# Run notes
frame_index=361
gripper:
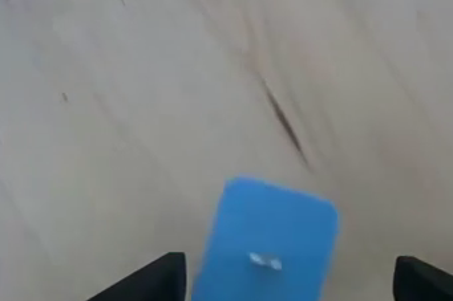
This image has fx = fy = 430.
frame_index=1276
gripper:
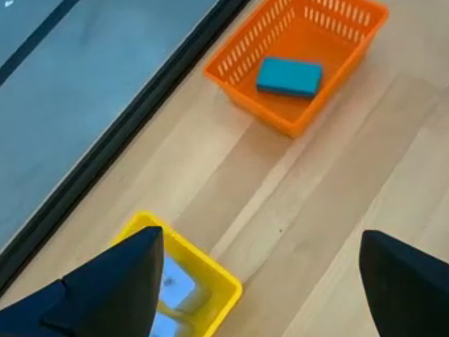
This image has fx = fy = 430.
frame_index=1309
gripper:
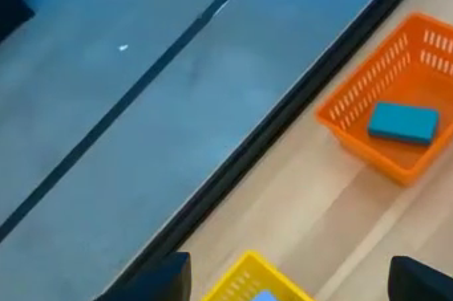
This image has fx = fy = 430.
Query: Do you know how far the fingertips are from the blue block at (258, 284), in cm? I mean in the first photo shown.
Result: About 1.2 centimeters
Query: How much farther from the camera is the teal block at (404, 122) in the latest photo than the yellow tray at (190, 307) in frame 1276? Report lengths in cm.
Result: 6.1 centimeters
